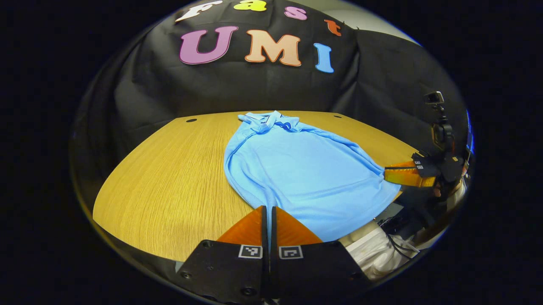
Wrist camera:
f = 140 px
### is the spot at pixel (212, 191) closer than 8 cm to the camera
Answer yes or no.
no

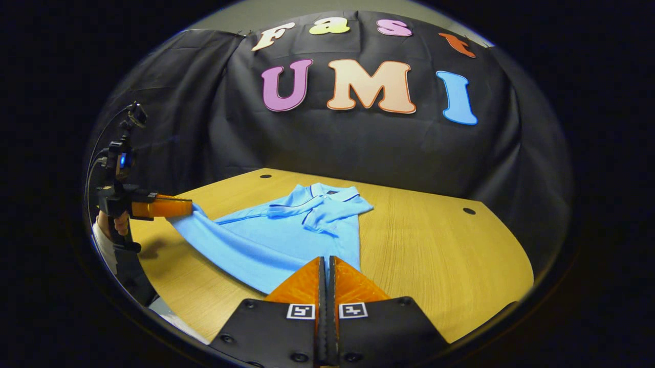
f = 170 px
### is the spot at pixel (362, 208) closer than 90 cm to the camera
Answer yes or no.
yes

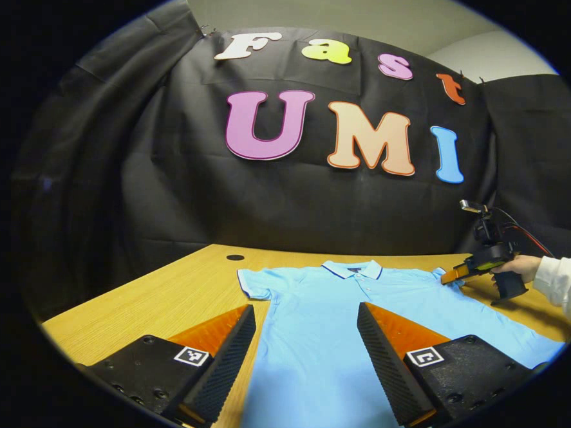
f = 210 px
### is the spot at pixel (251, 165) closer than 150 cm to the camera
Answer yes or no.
yes

